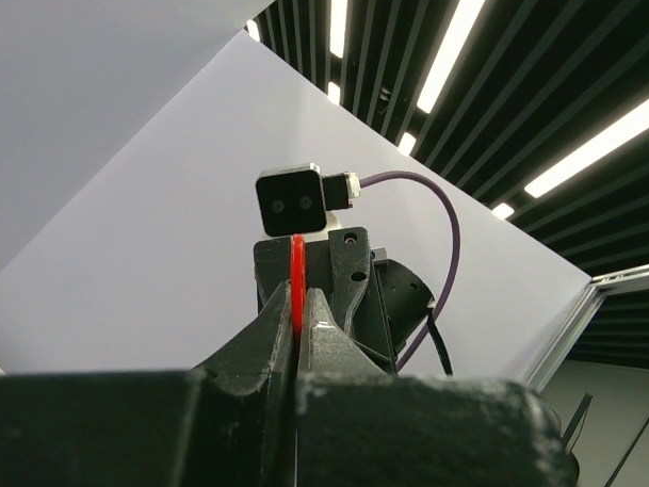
Question: Let me know the depth of the spot at [28, 412]. (in meters) Format: JSON
Answer: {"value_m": 0.03}

Question: Camera-to-spot at [643, 315] range (meters)? Format: JSON
Answer: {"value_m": 3.15}

Question: Checking: how far is the spot at [643, 315] from the spot at [617, 369] (meters)? Format: JSON
Answer: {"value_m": 0.98}

